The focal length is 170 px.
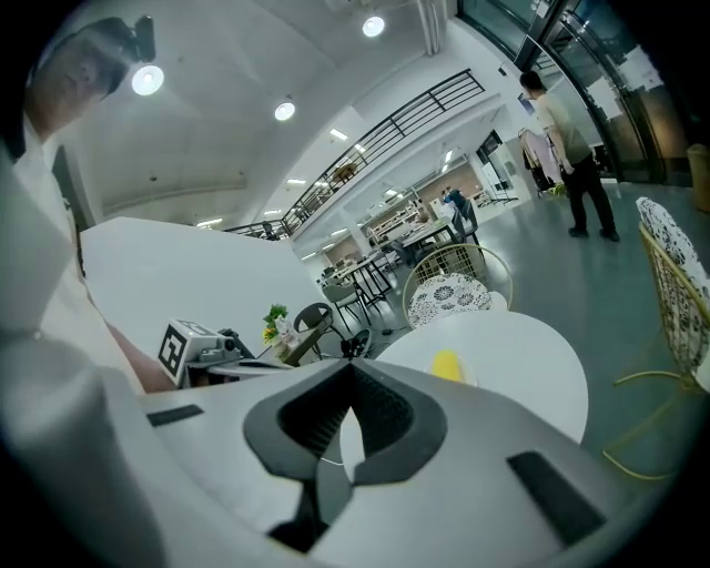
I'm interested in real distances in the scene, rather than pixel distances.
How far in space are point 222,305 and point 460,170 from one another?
25.183ft

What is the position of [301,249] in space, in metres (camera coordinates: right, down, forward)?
(-1.936, -1.131, 6.016)

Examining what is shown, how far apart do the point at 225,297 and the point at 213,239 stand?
3.995 feet

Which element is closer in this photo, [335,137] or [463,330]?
[463,330]

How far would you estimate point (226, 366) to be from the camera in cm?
17.2

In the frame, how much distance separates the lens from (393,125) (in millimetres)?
3528

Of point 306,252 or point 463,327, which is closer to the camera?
point 463,327

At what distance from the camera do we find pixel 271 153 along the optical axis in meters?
4.15

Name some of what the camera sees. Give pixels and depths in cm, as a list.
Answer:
- corn cob (446, 363): 28.1 cm

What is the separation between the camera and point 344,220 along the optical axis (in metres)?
4.87

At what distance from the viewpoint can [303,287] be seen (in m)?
3.71

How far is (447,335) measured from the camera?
1.351 ft

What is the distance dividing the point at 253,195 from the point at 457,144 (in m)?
7.07

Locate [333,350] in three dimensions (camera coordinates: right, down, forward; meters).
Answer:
(-0.273, 0.967, 2.183)

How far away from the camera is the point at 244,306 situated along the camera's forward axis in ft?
7.84

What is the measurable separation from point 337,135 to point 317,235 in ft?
11.03

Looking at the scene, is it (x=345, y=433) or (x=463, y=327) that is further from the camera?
(x=463, y=327)

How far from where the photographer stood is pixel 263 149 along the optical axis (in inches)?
154.18
